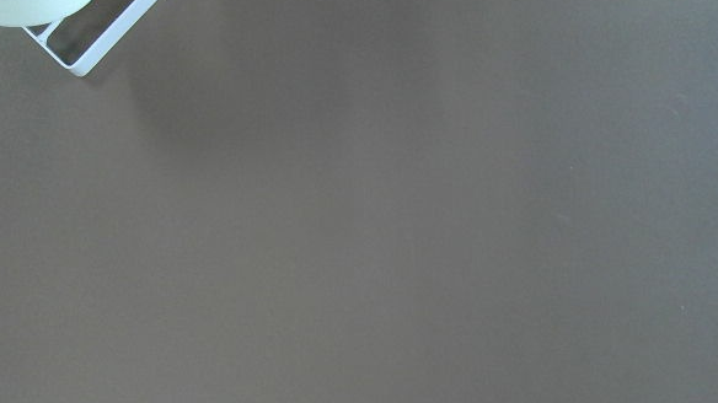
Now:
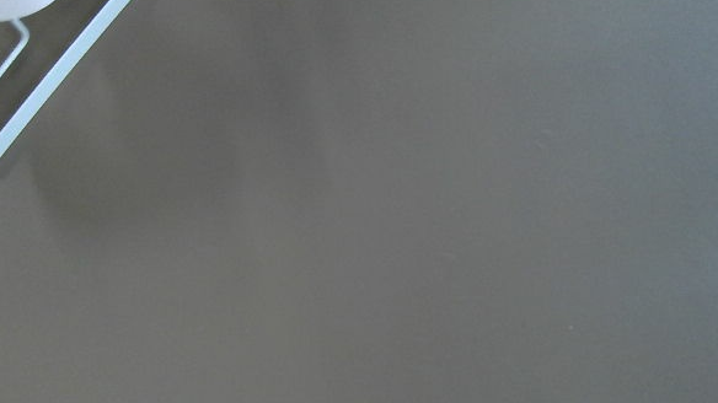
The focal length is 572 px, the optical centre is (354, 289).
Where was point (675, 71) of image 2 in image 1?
out of view
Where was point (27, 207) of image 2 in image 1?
[121, 119]
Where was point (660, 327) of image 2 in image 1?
out of view
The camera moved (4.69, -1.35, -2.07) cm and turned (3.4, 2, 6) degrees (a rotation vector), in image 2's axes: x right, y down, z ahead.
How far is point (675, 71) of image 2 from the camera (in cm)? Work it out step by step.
In image 1: out of view, so can't triangulate
Estimated depth ≈ 36.2 cm
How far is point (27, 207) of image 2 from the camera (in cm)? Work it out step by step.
In image 1: (121, 119)
Lens distortion: small
Corrected for the turn = (121, 119) rotated by (-3.4, -2, -6) degrees = (86, 179)
Shift in x = 86 - 27 = 59 px
Pixels from centre = 86 - 354 = -268 px
Depth = (focal length · move right - pixels from centre · move ahead) / shift = (572 · 4.69 - (-268) · (-2.07)) / 59 = (2682.68 - 554.76) / 59 = 2127.92 / 59 = 36.1 cm
